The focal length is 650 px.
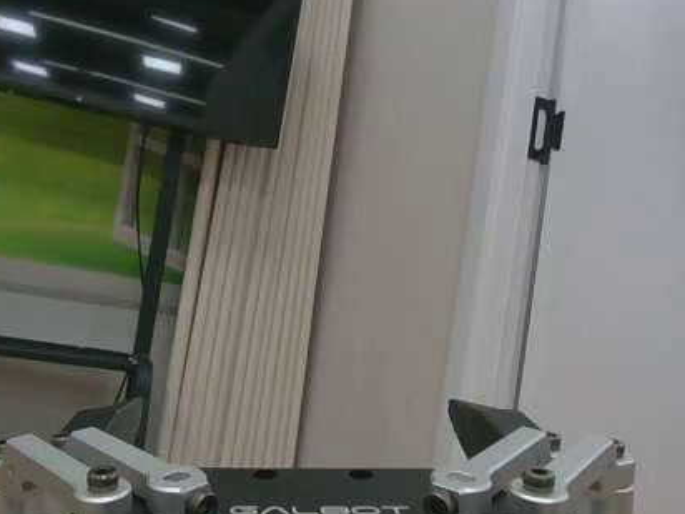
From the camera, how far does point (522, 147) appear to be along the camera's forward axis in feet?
4.235

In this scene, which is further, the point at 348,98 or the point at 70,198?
the point at 348,98

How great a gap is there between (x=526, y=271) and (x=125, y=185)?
1.027 m

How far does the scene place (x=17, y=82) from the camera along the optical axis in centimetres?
133.6

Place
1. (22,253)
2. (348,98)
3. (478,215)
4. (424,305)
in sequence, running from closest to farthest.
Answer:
(478,215), (424,305), (22,253), (348,98)

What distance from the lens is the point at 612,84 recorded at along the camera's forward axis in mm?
1393

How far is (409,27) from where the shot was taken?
162.8cm

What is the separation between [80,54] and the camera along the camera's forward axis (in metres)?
1.394

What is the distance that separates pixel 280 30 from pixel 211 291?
2.198ft

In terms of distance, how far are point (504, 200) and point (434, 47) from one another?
17.97 inches

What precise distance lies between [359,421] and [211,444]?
395 mm

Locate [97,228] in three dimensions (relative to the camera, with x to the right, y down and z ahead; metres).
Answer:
(-0.642, -0.074, 1.647)

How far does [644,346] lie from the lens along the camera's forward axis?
1.538m

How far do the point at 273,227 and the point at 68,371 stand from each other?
0.651m

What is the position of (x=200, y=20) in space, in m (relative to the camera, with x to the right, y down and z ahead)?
(-0.334, -0.557, 1.506)

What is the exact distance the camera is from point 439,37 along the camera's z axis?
1.511 m

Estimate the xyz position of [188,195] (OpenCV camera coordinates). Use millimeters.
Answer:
(-420, -168, 1746)

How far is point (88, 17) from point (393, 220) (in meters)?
0.831

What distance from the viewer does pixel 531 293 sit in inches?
50.26

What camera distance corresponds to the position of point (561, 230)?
1.312 metres

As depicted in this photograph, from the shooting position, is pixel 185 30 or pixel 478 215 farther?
pixel 185 30

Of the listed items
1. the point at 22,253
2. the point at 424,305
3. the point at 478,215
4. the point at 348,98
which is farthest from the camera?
the point at 348,98

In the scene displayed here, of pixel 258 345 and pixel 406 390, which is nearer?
pixel 406 390
